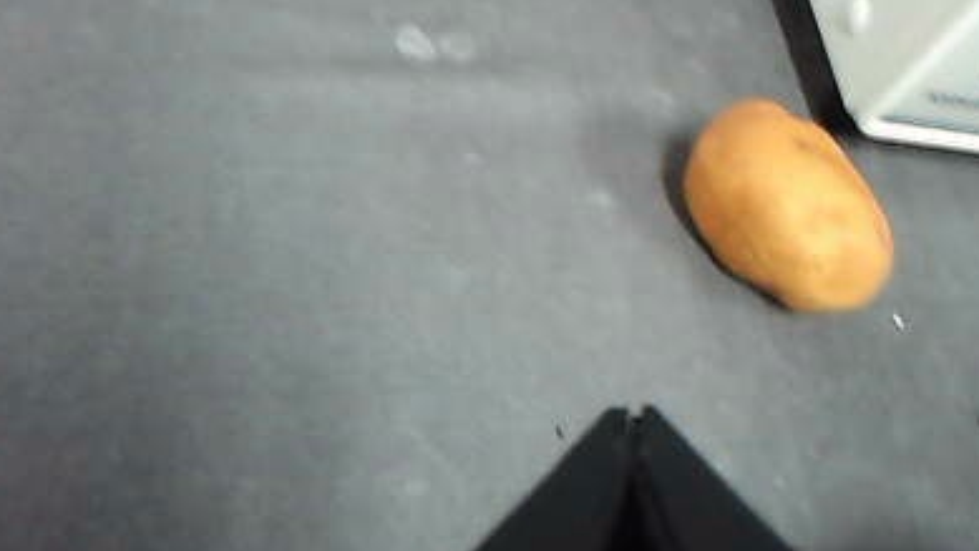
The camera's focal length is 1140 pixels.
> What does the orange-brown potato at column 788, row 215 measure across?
Around 6 centimeters across.
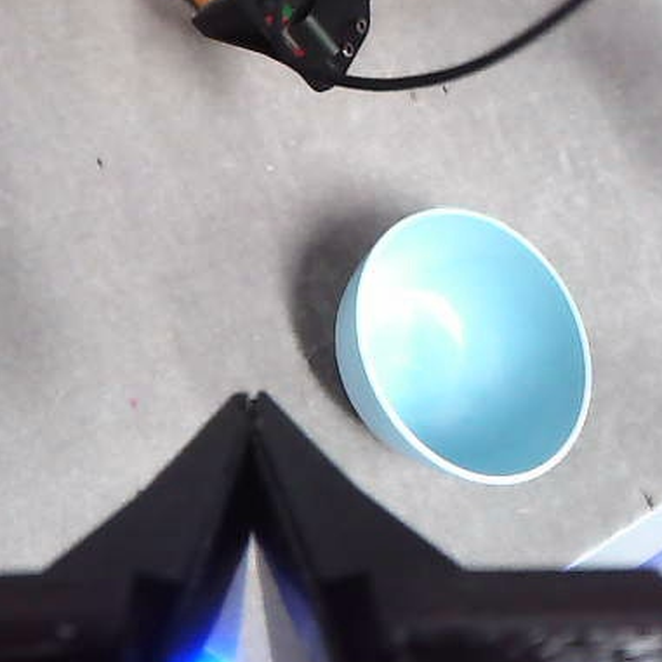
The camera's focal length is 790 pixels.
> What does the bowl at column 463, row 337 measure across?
Around 12 centimeters across.
